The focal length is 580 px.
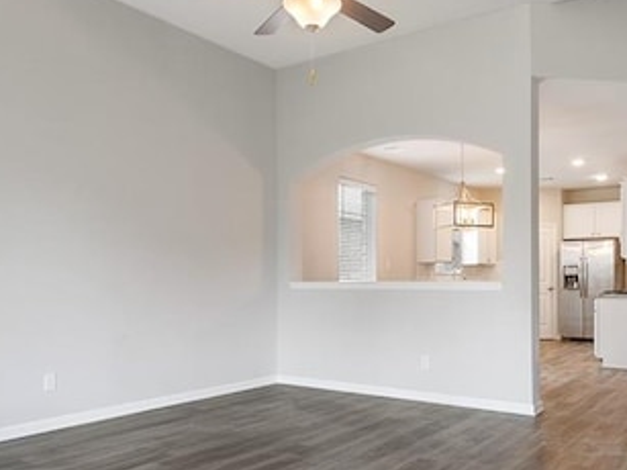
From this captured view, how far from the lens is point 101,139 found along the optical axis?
15.6ft

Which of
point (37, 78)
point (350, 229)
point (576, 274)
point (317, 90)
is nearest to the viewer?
point (37, 78)

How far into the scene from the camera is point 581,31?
466cm

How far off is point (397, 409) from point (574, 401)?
167 cm

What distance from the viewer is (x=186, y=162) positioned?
5.40 metres

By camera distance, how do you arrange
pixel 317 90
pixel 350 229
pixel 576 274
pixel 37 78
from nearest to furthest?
pixel 37 78, pixel 317 90, pixel 350 229, pixel 576 274

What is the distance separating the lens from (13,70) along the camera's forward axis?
428 centimetres

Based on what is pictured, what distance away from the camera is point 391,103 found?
5.48m

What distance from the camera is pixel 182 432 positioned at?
4.19 m

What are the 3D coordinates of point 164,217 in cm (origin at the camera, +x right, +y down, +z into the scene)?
(-128, -13, 517)

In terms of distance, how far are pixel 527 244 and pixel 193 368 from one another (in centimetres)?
314

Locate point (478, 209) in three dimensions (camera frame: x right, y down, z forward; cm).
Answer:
(257, -37, 881)

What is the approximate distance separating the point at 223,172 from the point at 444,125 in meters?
2.14

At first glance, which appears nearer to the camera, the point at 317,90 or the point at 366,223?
the point at 317,90

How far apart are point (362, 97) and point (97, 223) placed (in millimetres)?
2706

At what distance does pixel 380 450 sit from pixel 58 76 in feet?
11.7

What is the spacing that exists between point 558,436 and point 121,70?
14.4ft

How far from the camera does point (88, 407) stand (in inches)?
178

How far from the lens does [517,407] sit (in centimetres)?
449

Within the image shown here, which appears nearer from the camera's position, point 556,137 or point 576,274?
point 556,137

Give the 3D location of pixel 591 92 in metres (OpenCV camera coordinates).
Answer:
(2.44, -1.23, 5.01)

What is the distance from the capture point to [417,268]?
31.4 ft
